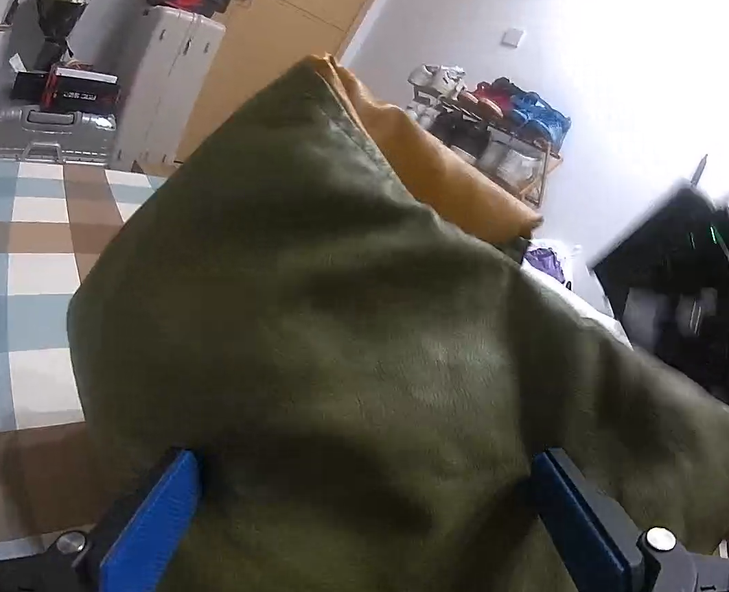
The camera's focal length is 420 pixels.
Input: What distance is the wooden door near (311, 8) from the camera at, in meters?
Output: 1.785
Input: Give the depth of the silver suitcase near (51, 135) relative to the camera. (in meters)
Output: 0.907
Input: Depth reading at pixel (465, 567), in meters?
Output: 0.095
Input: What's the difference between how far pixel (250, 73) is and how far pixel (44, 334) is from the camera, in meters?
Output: 1.595
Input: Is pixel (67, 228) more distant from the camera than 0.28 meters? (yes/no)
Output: yes
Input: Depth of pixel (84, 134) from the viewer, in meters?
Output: 0.980
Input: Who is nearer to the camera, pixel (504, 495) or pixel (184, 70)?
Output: pixel (504, 495)
